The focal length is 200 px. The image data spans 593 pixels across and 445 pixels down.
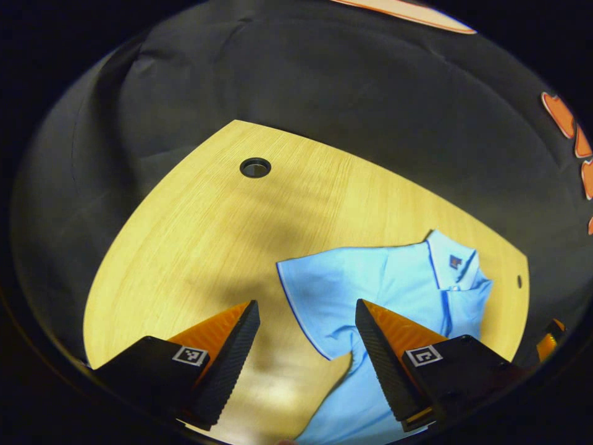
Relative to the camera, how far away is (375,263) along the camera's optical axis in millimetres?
260

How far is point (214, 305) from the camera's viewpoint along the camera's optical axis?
20.4 cm

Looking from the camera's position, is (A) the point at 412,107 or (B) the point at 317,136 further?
(B) the point at 317,136

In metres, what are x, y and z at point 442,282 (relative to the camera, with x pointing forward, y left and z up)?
(0.251, -0.244, -0.115)

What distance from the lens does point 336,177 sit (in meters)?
0.34

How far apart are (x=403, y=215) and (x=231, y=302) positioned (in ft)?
1.05

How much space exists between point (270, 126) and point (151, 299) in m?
0.42

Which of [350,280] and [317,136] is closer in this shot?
[350,280]

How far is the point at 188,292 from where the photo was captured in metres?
0.21

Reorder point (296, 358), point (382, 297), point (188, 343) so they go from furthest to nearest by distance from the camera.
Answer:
point (382, 297)
point (296, 358)
point (188, 343)

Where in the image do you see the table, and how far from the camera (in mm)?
(191, 235), 247 mm

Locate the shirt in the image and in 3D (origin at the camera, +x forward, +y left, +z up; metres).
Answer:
[401, 278], at (0.249, -0.153, -0.093)

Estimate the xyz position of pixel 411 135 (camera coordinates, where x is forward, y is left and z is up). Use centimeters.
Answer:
(27.4, -19.8, 17.6)

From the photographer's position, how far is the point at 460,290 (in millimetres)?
246

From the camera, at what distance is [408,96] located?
20.8 cm

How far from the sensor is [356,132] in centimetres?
32.1

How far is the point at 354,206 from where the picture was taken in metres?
0.32

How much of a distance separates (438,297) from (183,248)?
1.294 feet

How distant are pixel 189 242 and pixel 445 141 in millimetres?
449
